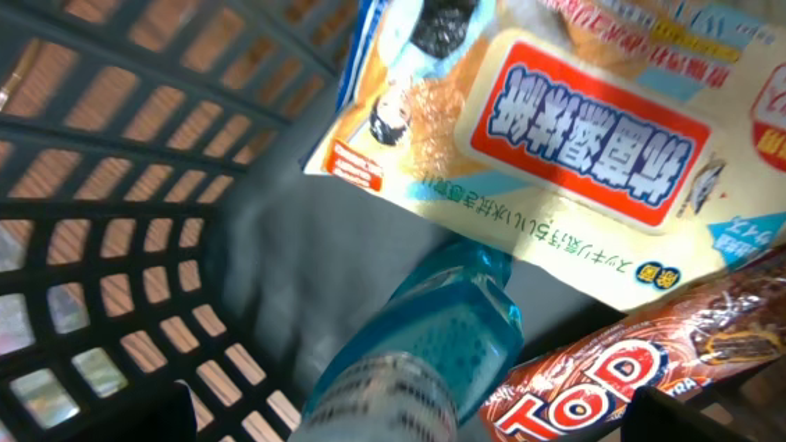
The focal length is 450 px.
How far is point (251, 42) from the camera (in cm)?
17.4
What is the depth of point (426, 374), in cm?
10.3
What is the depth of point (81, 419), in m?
0.17
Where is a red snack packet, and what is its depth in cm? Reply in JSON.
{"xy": [746, 317], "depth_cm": 17.7}
